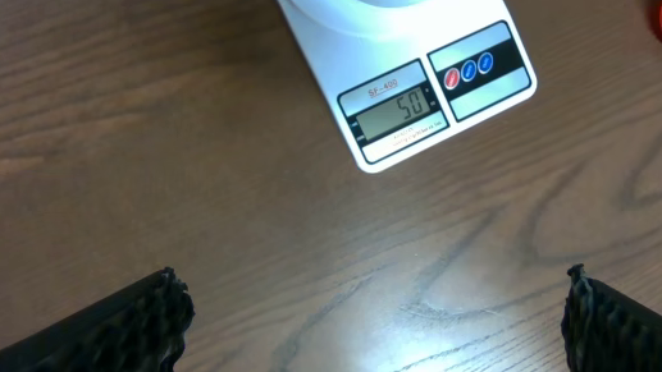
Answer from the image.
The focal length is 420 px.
**Question:** The display within 100 mm of the fingers' ends?
Options: Yes | No
**Answer:** No

**Question:** lateral delta fingertips to the scale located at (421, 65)
Options: right by 29 mm | left by 29 mm
**Answer:** right by 29 mm

**Question:** Depth of the scale from the viewer?
Options: 2857 mm | 303 mm | 640 mm | 1353 mm
**Answer:** 303 mm

